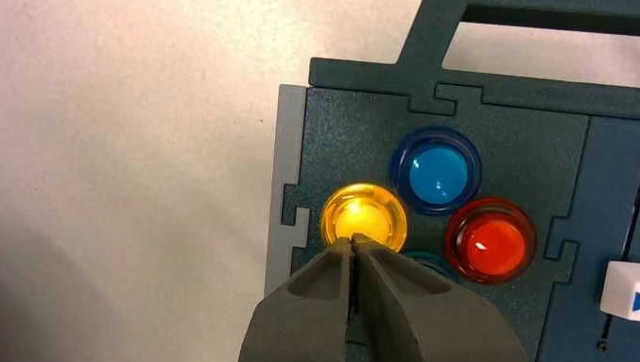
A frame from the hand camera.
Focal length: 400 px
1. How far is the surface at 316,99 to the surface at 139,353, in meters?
0.24 m
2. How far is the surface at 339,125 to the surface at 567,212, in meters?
0.09 m
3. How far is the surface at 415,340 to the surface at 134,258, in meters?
0.24 m
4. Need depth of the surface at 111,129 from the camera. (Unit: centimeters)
25 cm
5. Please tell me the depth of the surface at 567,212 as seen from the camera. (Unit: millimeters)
141 mm
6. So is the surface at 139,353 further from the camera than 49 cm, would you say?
no
